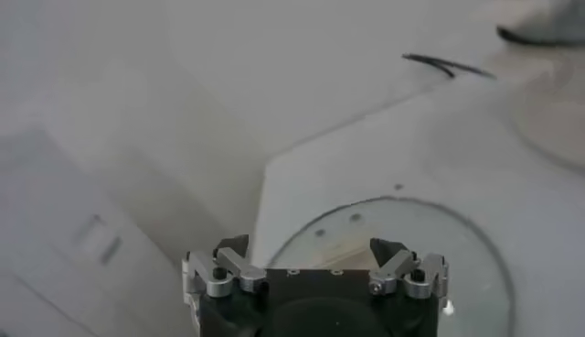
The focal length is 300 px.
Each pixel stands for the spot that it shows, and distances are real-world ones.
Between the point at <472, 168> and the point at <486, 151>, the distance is 41 millimetres.
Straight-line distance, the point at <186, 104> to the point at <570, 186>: 641 millimetres.
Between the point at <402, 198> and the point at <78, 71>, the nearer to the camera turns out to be the point at <402, 198>.
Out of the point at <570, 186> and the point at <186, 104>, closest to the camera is the point at <570, 186>.
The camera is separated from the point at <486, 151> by 420 millimetres.
